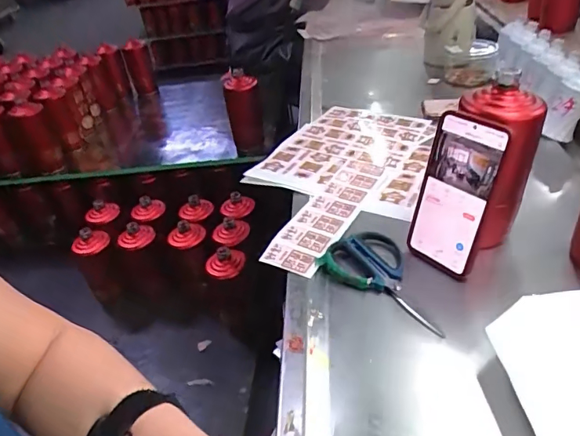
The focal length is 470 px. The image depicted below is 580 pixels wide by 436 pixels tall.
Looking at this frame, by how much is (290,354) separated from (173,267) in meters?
0.650

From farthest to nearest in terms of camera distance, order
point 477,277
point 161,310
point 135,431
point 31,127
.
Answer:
point 31,127 > point 161,310 > point 477,277 > point 135,431

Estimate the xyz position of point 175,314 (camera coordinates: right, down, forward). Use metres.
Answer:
(-0.245, 0.208, 1.015)

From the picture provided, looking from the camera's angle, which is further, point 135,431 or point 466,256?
point 466,256

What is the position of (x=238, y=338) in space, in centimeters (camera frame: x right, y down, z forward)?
(-10.2, 24.0, 94.1)

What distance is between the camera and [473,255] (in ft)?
1.606

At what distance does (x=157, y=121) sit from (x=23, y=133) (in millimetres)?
407

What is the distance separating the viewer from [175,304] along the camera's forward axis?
1.021 meters

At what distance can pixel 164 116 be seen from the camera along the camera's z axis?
62.85 inches

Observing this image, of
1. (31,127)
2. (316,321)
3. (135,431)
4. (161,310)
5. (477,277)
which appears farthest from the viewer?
(31,127)

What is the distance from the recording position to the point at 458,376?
0.480 meters

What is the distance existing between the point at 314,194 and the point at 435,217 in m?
0.197

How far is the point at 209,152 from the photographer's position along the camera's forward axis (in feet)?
5.050

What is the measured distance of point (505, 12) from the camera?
53.88 inches

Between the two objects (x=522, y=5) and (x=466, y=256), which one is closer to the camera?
(x=466, y=256)

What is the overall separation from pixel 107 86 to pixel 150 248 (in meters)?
0.758

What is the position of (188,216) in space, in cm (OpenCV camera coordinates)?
(-22.8, -0.3, 106.0)

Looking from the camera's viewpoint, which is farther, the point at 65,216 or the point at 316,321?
the point at 65,216

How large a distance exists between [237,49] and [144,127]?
0.464 m

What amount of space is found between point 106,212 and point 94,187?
23.1 cm

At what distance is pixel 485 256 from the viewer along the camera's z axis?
56.5 centimetres

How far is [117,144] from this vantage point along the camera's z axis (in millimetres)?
1571

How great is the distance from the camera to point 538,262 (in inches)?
21.44
